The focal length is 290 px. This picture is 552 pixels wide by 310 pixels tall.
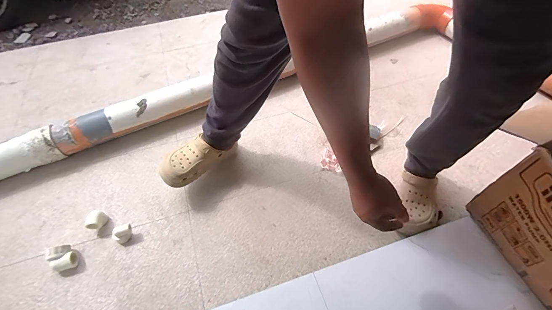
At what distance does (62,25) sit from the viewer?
1.831m

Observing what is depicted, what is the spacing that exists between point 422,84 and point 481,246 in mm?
683

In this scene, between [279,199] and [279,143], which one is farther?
[279,143]

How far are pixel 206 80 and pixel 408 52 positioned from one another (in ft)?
3.030

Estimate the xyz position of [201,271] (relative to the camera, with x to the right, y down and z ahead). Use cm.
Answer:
(-20.4, 31.9, 78.8)

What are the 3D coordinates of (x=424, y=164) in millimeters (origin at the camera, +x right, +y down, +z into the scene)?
(414, 25, 800)

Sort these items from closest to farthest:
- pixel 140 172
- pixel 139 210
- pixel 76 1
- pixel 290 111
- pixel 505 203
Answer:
pixel 505 203 < pixel 139 210 < pixel 140 172 < pixel 290 111 < pixel 76 1

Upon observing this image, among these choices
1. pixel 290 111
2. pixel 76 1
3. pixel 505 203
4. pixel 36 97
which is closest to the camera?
pixel 505 203

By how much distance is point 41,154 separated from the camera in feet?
3.181

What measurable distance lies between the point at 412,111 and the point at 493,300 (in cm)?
65.8

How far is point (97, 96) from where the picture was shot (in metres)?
1.222

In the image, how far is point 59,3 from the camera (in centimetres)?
188.6

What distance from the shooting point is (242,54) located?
1.989ft

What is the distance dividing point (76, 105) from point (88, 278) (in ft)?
2.415

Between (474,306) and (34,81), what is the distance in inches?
73.59

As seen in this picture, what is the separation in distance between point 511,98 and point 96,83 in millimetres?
1448

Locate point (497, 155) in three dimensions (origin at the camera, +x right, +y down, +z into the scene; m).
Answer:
(0.718, 0.002, 0.932)

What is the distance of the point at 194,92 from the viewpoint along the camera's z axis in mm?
1088

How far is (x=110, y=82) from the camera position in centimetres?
127.4

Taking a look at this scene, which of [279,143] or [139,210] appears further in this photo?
[279,143]

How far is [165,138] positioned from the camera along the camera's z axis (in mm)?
1076

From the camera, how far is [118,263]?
80.8 cm

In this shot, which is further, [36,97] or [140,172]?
[36,97]
